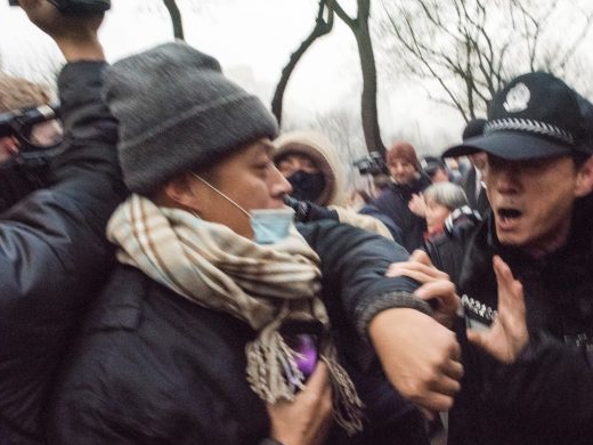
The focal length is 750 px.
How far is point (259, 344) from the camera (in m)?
1.038
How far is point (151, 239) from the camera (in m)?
0.990
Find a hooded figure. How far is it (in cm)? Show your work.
Position in the image: (319, 177)
Endpoints: (281, 135), (388, 239)
Size in the image = sqrt((388 - 281)^2 + (239 - 135)^2) = 149 px
True size ≈ 42.6 cm
Depth = focal length * true size / size in the image = 750 * 42.6 / 149 = 214.4 cm
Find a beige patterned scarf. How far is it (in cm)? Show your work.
Position in the image: (237, 290)
Endpoints: (126, 201), (360, 402)
Size in the image = sqrt((360 - 126)^2 + (402 - 201)^2) = 308 px
True size ≈ 42.2 cm
Depth = focal length * true size / size in the image = 750 * 42.2 / 308 = 102.8 cm
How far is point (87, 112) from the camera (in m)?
1.046
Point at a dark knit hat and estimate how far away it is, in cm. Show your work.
Position in the image: (179, 113)
Endpoints: (111, 111), (275, 120)
Size in the image = sqrt((275 - 111)^2 + (120 - 111)^2) = 164 px
True size ≈ 22.9 cm
Depth = focal length * true size / size in the image = 750 * 22.9 / 164 = 104.7 cm
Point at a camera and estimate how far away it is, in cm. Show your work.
Position in the image: (31, 148)
Endpoints: (17, 201), (25, 107)
Size in the image = sqrt((25 - 17)^2 + (201 - 107)^2) = 94 px
True size ≈ 13.4 cm
Depth = focal length * true size / size in the image = 750 * 13.4 / 94 = 106.9 cm
